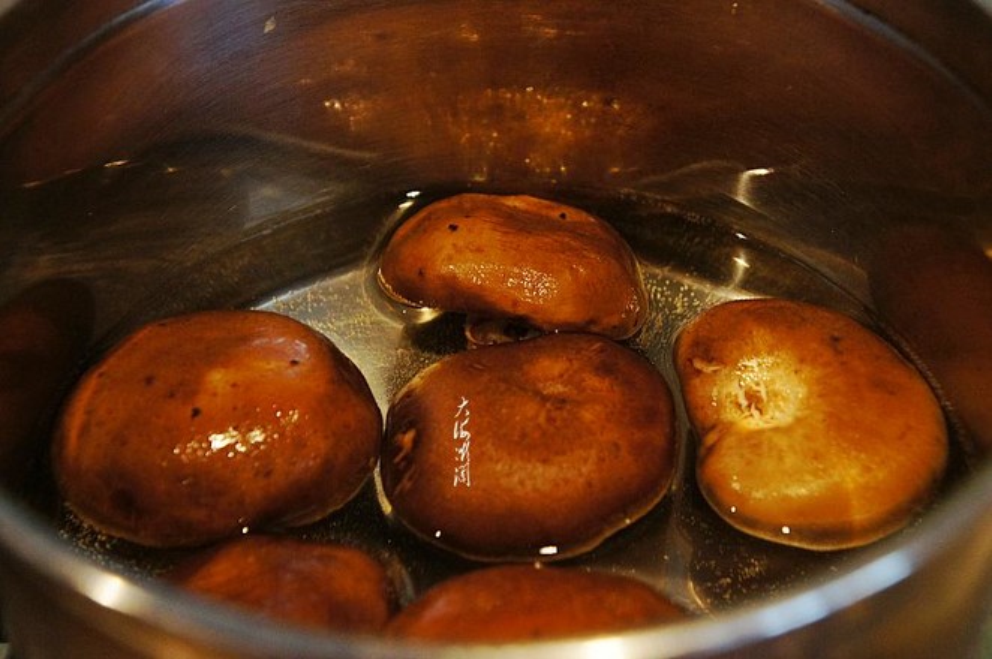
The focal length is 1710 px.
- more distant: the spot at x=195, y=137 or the brown mushroom cap at x=215, y=429: spot at x=195, y=137
- farther from camera (the spot at x=567, y=509 vs the spot at x=152, y=110): spot at x=152, y=110
- the brown mushroom cap at x=215, y=429 ↔ the spot at x=567, y=509 distance (centimetres): 6
